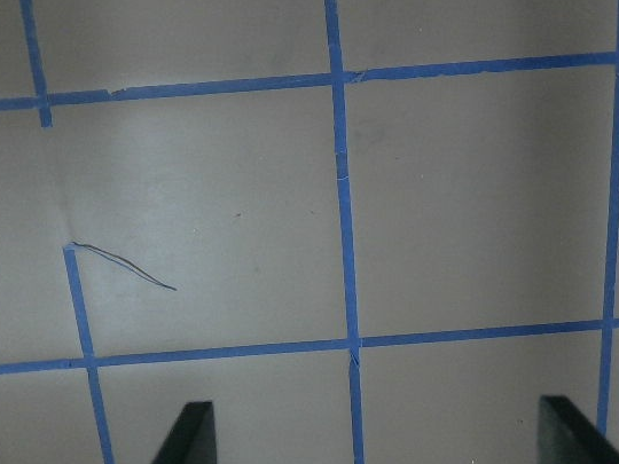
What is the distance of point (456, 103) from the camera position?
0.443 metres

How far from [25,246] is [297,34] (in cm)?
30.2

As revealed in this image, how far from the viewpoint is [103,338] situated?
0.505 m

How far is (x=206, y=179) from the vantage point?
1.526 feet

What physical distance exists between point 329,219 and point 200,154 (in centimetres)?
12.5

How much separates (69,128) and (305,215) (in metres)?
0.212

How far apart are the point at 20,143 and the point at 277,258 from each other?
0.240 meters

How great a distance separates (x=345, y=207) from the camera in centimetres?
46.8

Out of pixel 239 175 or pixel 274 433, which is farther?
pixel 274 433

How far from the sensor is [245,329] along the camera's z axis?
1.639 feet

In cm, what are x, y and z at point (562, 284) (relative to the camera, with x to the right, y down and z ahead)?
(23.2, 4.8, 48.1)

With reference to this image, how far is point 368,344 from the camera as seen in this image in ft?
1.642

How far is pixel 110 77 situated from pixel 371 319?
30.9 centimetres

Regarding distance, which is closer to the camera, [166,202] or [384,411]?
[166,202]

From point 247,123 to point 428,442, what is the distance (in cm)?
35.2

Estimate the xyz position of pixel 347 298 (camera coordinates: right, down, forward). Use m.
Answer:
(0.035, 0.061, 0.490)

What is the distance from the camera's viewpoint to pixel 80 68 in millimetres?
444

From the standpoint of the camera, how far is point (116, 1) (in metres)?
0.431

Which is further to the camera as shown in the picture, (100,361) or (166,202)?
(100,361)

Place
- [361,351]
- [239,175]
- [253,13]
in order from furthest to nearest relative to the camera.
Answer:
1. [361,351]
2. [239,175]
3. [253,13]

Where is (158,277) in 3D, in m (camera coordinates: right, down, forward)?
(-0.136, 0.041, 0.489)

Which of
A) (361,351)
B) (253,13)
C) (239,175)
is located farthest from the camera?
(361,351)

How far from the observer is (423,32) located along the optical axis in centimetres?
43.0
